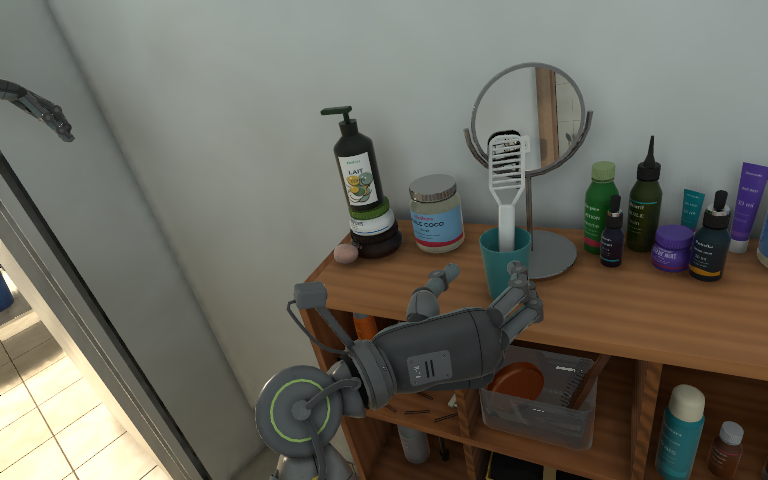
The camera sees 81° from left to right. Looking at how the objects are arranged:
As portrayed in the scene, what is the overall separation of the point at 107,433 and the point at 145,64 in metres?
1.95

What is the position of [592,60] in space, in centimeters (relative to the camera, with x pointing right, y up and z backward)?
(32.1, 27.6, -69.6)

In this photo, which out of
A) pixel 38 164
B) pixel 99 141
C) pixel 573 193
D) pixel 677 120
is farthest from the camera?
pixel 99 141

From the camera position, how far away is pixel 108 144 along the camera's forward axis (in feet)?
4.23

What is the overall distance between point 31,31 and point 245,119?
59.4 centimetres

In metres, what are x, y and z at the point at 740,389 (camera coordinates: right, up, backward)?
(0.644, -0.270, -0.817)

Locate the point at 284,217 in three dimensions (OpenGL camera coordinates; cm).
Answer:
(-25.9, 5.9, -117.8)

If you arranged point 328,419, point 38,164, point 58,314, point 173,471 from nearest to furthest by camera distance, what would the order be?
point 328,419, point 38,164, point 58,314, point 173,471

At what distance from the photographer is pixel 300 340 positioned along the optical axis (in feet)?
4.78

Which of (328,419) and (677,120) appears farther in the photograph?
(677,120)

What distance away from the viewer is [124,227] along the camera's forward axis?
1367mm

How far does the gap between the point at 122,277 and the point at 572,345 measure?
1.32 meters

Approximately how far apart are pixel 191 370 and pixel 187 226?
1.909 ft

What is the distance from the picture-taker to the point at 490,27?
732 mm

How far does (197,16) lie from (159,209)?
0.65 metres

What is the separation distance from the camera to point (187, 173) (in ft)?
4.10

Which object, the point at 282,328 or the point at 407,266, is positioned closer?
the point at 407,266

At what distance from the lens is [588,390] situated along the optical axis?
0.77 metres

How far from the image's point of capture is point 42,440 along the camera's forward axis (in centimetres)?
226.6

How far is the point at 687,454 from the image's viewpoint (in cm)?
66.4

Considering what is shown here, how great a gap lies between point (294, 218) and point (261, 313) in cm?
45.4

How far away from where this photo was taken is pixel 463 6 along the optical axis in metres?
0.73
